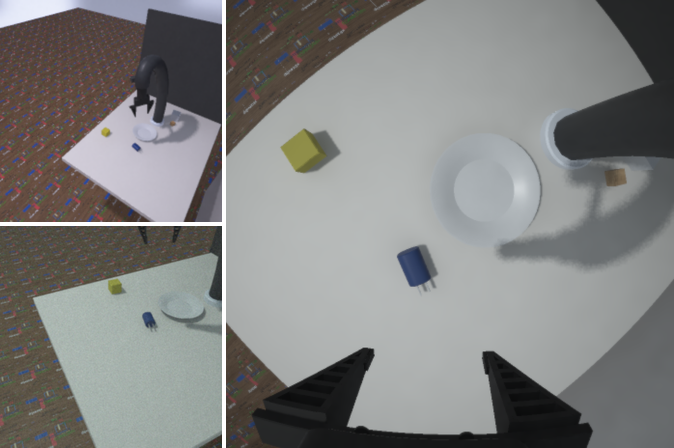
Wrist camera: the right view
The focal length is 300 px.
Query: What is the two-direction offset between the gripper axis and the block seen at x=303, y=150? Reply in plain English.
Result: For a straight-on approach to the block seen at x=303, y=150, shift the end effector 162mm to the left and 142mm up.
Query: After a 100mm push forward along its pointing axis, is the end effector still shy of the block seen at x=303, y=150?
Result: Yes
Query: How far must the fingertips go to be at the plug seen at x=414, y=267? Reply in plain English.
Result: Distance from the fingertips to the plug seen at x=414, y=267: 224mm.
